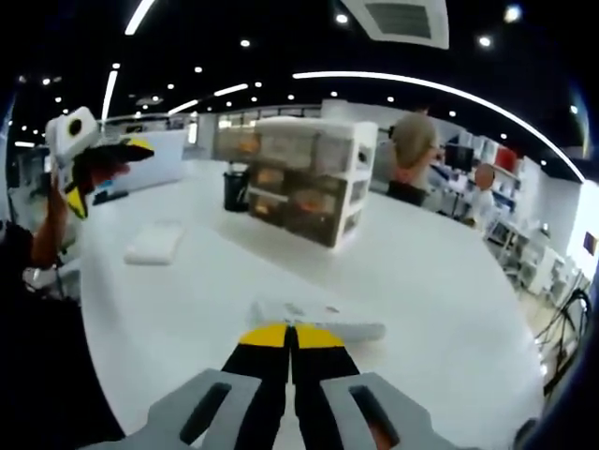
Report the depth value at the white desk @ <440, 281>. 29.5 centimetres.
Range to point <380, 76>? 233.3 centimetres.
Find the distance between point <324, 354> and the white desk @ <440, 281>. 34.6 centimetres.
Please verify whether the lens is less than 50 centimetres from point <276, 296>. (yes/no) Yes.
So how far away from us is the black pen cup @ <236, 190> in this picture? 48.9 centimetres.
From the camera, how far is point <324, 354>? 7.4 centimetres.
